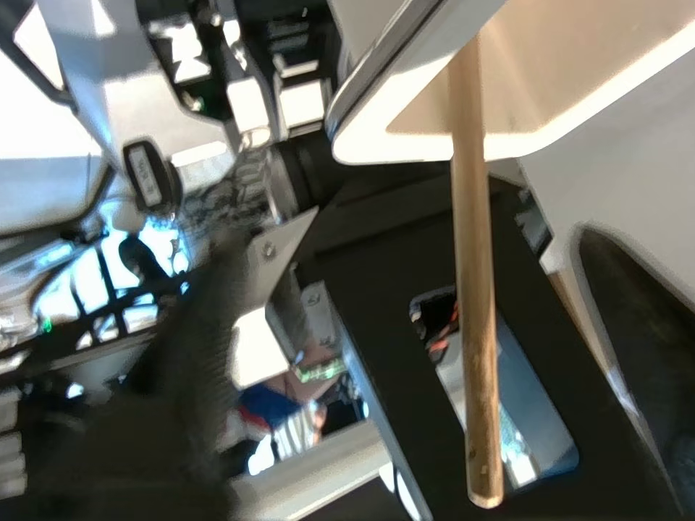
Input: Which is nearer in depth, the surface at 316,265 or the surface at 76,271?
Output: The surface at 316,265.
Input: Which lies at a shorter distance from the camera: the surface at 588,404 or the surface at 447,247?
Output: The surface at 588,404.
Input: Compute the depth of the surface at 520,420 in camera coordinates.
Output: 34.4 cm.
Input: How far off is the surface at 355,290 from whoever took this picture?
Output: 33.5 cm.
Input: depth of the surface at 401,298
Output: 33.1 cm.
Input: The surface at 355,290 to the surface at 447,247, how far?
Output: 7.7 cm.
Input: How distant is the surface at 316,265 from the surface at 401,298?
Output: 6.6 cm.
